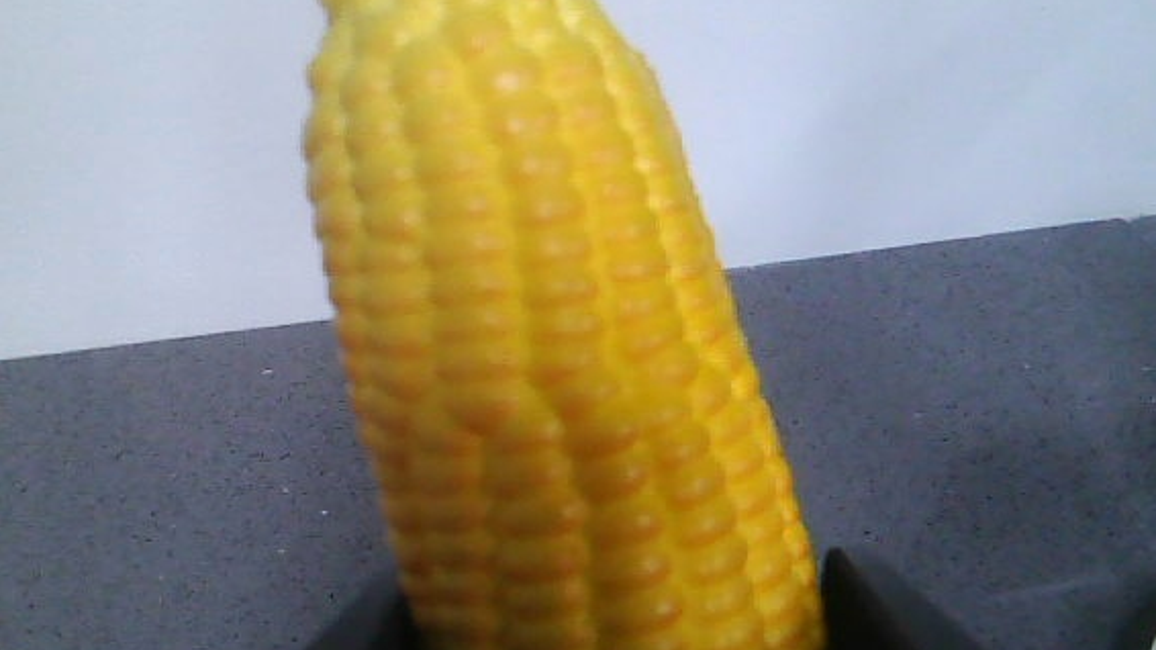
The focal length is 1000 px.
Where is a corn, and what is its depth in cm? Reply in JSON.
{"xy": [601, 544], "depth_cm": 9.3}
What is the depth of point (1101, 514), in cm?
54.1
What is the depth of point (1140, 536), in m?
0.53
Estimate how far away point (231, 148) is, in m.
0.49
